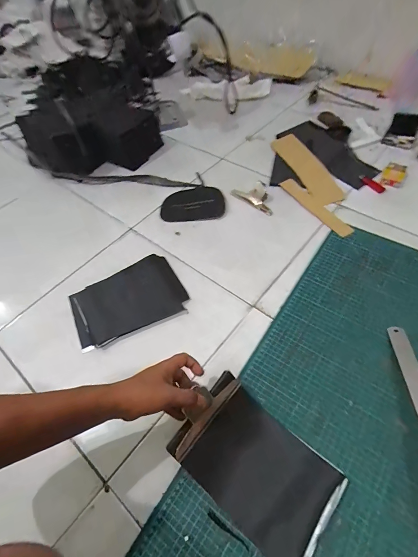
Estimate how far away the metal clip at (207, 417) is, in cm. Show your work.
Endpoints: (233, 377), (171, 456)
True size ≈ 15.0 cm
Size in the image = √((233 − 171)² + (456 − 377)²) = 100 px
Focal length ≈ 290 px
Distance = focal length × true size / size in the image = 290 × 15.0 / 100 = 43.5 cm
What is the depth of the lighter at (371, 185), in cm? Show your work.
Endpoints: (360, 177), (384, 192)
True size ≈ 8.0 cm
Size in the image = √((384 − 360)² + (192 − 177)²) = 28 px
Distance = focal length × true size / size in the image = 290 × 8.0 / 28 = 82.9 cm
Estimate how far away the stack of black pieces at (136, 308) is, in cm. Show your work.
Endpoints: (75, 325), (178, 278)
True size ≈ 25.2 cm
Size in the image = √((178 − 75)² + (325 − 278)²) = 113 px
Distance = focal length × true size / size in the image = 290 × 25.2 / 113 = 64.7 cm
